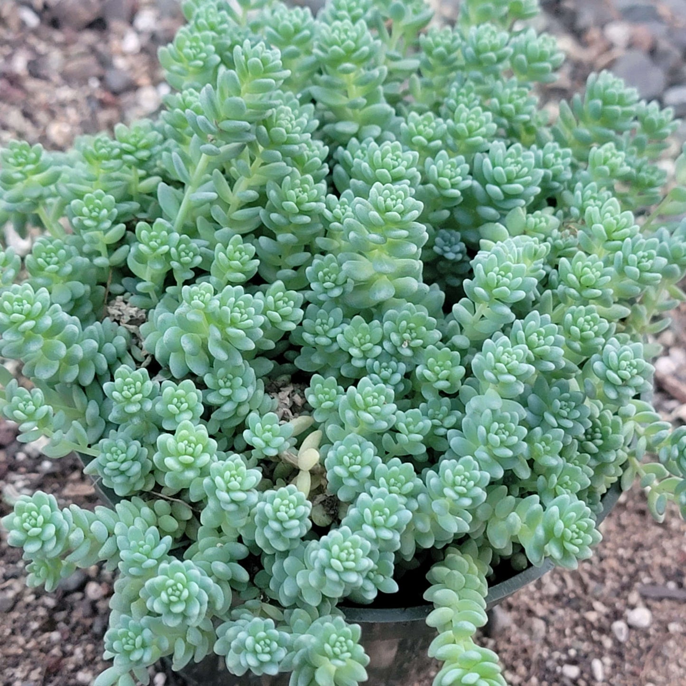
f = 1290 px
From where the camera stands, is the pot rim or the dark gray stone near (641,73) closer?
pot rim
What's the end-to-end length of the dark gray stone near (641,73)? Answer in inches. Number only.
0.9
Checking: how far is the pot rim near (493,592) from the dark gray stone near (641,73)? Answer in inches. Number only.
11.6
